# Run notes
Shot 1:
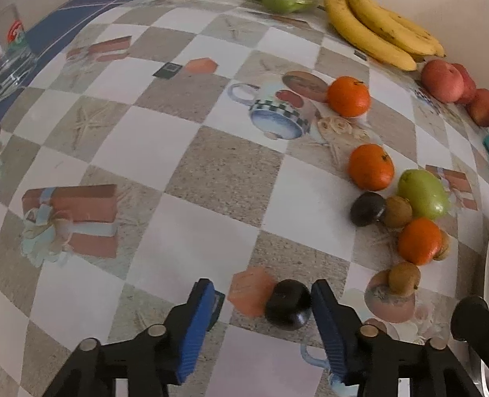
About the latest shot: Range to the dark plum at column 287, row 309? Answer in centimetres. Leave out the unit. 11.3
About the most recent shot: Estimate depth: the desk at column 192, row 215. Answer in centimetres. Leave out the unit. 15.0
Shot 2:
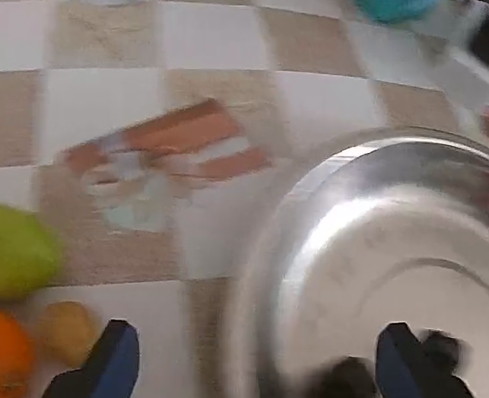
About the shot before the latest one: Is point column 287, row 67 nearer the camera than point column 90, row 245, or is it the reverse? point column 90, row 245
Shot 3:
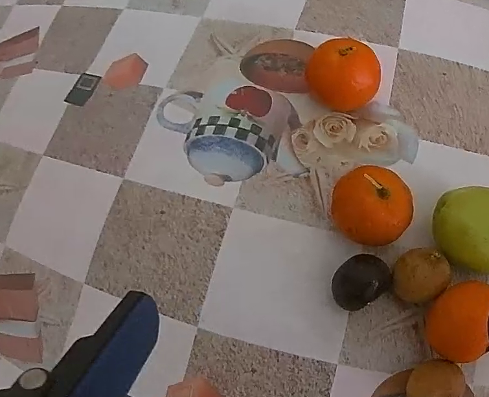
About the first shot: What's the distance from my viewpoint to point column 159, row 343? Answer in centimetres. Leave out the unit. 6.9
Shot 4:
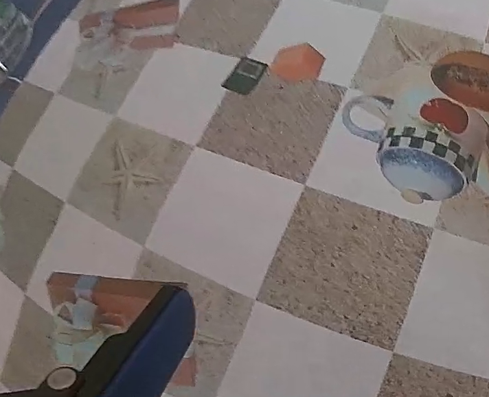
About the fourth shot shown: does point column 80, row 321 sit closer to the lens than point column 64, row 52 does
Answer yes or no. Yes.
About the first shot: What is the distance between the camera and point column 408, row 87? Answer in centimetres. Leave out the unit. 25.6
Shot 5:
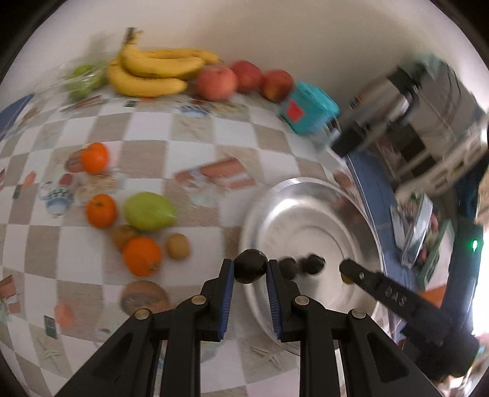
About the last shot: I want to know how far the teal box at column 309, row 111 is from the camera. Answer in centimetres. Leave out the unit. 29.0
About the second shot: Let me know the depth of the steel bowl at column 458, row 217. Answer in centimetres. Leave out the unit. 25.3
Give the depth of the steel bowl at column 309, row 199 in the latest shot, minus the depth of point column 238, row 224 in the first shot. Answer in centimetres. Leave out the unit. 11.1
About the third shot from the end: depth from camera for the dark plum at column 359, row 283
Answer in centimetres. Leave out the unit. 15.7
